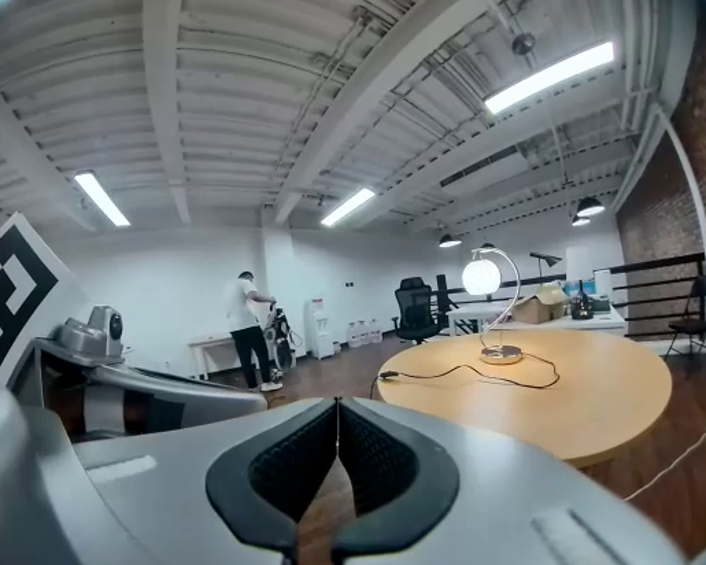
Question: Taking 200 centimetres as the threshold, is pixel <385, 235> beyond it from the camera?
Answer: yes

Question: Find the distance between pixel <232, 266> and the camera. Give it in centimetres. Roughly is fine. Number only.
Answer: 329

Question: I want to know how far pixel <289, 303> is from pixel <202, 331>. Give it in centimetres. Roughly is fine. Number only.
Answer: 160

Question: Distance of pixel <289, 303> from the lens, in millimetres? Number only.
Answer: 3634

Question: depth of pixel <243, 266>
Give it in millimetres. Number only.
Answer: 3401

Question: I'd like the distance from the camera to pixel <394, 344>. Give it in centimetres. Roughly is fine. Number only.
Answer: 397

